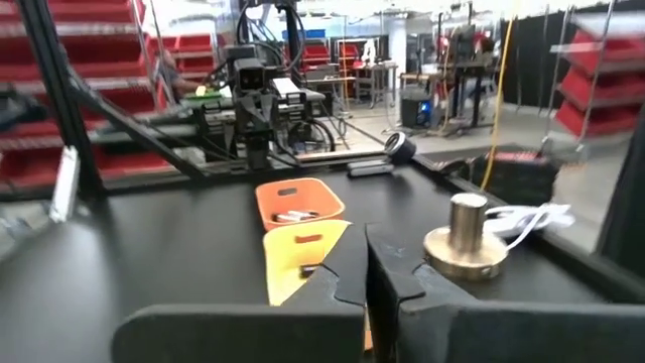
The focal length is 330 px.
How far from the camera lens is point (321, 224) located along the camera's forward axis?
0.411m

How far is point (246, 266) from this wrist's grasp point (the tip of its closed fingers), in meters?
0.353

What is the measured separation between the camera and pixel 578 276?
0.374 m

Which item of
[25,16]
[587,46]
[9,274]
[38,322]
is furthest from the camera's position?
[587,46]

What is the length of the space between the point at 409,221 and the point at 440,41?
4658 millimetres

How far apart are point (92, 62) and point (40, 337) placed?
2.265 m

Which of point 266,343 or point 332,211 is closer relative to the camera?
point 266,343

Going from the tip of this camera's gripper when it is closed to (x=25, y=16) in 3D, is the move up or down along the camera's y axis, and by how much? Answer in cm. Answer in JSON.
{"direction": "up", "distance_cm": 31.4}

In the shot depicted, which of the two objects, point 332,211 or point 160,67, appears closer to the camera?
point 332,211

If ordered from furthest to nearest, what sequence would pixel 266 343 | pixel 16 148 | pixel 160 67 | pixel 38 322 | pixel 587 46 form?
pixel 587 46 > pixel 160 67 > pixel 16 148 > pixel 38 322 > pixel 266 343

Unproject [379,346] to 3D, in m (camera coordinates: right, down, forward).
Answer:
(0.013, 0.040, 0.080)

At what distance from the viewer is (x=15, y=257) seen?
484mm

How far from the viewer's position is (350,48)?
4561 millimetres

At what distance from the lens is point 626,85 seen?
128.47 inches

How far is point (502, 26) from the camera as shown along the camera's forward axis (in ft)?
14.491

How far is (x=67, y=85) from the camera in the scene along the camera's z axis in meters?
0.633

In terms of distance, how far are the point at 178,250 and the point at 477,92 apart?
456.9 centimetres

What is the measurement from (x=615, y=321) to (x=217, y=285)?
0.410 meters

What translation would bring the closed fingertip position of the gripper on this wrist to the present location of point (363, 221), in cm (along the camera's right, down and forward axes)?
(5.1, 4.3, 42.7)

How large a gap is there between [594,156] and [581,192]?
1160mm

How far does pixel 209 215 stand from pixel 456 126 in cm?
432.1

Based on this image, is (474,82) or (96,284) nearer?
(96,284)

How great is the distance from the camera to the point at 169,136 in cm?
103.2

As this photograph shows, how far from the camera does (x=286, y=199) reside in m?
0.588

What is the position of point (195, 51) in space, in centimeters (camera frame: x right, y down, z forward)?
(-136.3, -137.0, 338.2)

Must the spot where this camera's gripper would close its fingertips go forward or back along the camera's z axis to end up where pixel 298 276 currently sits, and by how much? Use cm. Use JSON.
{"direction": "forward", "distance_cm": 28.5}

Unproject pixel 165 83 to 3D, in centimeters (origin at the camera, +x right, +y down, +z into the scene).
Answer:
(-126.3, -79.1, 256.1)
